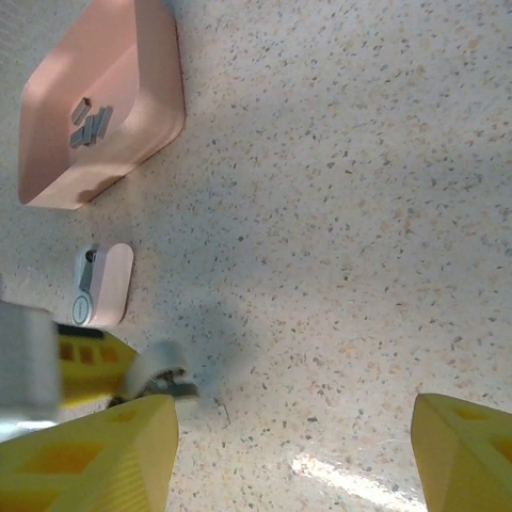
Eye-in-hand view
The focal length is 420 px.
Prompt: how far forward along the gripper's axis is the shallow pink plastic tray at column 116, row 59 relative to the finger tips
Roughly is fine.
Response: ~34 centimeters

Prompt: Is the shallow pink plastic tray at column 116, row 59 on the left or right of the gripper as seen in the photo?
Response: Left

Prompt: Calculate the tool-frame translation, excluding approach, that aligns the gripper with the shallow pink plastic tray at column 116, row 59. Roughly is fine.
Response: Left 15 centimeters / up 7 centimeters

